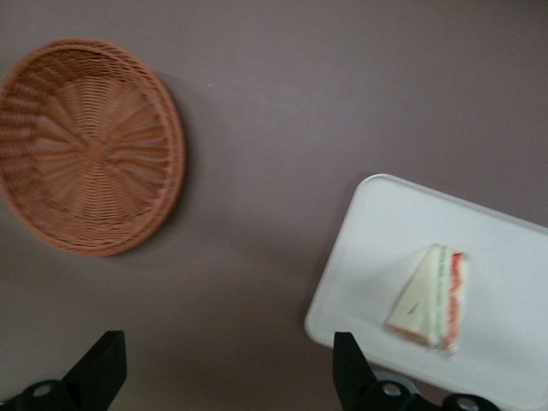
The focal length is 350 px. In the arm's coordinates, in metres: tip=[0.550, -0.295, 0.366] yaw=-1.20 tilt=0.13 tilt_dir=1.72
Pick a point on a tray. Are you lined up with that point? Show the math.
Tray: pixel (397, 218)
Spot straight below the gripper: (281, 225)
Error right in the picture ≈ 0.164 m
Error up in the picture ≈ 0.011 m
Picture right, in the arm's axes = (cos(yaw), sin(yaw)) = (cos(-1.20), sin(-1.20)) = (0.362, -0.932)
Picture up, in the arm's axes = (-sin(yaw), cos(yaw)) = (0.932, 0.362)
Move = error right × picture right + error up × picture up = 0.164 × (0.362, -0.932) + 0.011 × (0.932, 0.362) = (0.070, -0.149) m
New position = tip + move = (0.550, -0.295) + (0.070, -0.149) = (0.620, -0.444) m
Length of the move = √(0.070² + (-0.149)²) = 0.165 m
Lined up (within 0.02 m)? 0.165 ≥ 0.02, so no
